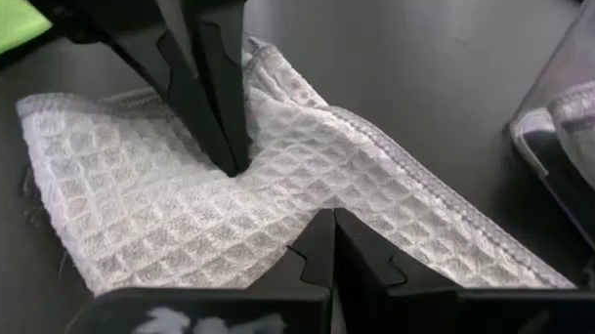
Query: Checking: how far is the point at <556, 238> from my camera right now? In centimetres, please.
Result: 11.6 centimeters.
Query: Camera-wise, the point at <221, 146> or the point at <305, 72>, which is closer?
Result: The point at <221, 146>.
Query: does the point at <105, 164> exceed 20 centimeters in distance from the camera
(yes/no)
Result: No.
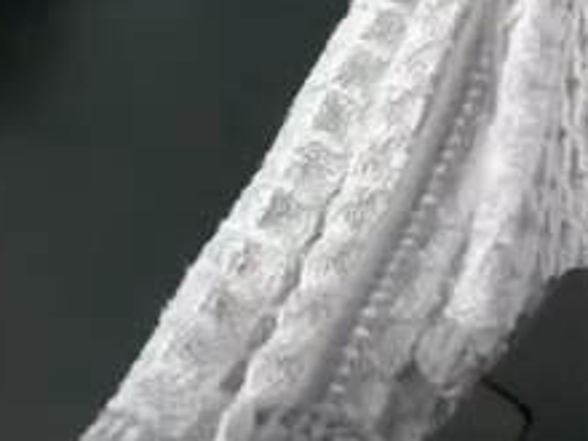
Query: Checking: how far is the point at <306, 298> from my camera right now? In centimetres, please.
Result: 11.3 centimeters.
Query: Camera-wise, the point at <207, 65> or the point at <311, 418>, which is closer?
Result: The point at <311, 418>.
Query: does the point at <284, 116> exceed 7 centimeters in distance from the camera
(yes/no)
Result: Yes.
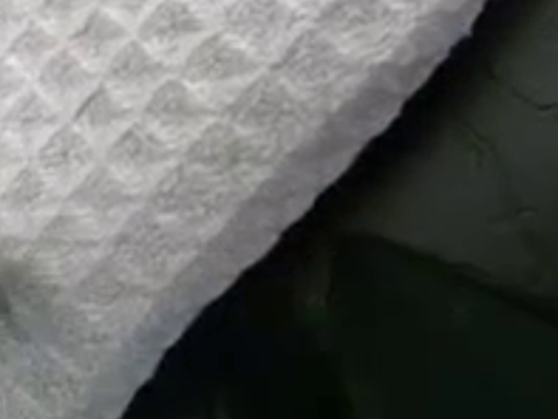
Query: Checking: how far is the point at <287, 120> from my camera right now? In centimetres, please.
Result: 11.3 centimeters.
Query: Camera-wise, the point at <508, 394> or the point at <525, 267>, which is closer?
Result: The point at <508, 394>.
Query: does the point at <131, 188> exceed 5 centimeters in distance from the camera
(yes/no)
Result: Yes.
